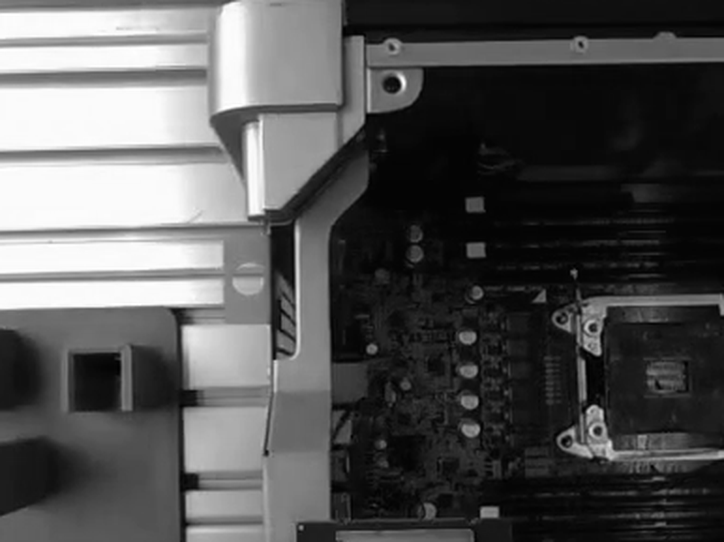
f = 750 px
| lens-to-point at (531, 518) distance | 32.5 cm. |
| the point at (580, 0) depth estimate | 20.3 cm. |
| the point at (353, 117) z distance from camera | 20.1 cm. |
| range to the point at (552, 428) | 33.3 cm. |
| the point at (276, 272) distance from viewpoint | 20.8 cm. |
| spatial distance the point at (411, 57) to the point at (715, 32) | 8.2 cm. |
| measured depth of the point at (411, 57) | 20.2 cm. |
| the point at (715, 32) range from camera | 20.4 cm. |
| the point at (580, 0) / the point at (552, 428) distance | 19.5 cm. |
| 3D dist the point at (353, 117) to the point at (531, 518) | 21.1 cm. |
